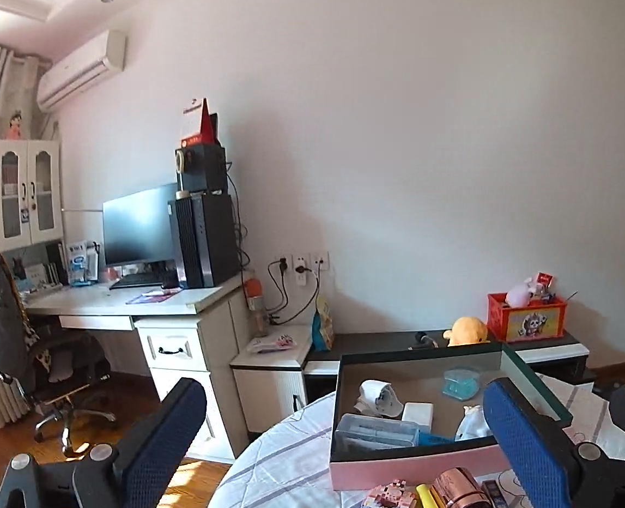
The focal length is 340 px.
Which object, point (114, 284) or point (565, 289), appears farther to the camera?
point (114, 284)

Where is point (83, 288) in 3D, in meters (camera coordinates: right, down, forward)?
(-1.400, 0.173, 1.686)

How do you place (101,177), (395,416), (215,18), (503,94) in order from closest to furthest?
1. (395,416)
2. (503,94)
3. (215,18)
4. (101,177)

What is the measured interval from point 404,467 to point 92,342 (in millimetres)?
1825

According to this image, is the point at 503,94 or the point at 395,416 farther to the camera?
the point at 503,94

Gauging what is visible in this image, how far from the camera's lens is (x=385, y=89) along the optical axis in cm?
137.7

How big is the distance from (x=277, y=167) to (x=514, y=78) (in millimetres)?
1232

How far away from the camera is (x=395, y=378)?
508mm

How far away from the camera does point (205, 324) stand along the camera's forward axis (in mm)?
1140

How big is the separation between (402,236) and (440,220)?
0.615 ft

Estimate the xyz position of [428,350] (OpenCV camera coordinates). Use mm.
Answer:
(186, 155, 502)

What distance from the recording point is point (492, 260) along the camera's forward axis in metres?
1.373

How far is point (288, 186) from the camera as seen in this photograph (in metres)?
1.520

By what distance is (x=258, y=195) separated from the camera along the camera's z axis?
5.098 ft

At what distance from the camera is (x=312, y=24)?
1.398 metres

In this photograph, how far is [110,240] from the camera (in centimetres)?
158.4

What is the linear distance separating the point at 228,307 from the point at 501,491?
1210 mm

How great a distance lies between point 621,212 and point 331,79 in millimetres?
1627

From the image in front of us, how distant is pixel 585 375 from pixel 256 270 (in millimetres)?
1584

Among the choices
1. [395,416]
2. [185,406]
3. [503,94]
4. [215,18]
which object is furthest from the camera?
[215,18]

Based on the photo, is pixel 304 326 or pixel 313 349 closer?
pixel 313 349

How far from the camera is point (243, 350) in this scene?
4.443ft

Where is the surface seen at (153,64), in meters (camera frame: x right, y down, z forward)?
(-0.956, -1.133, 1.595)
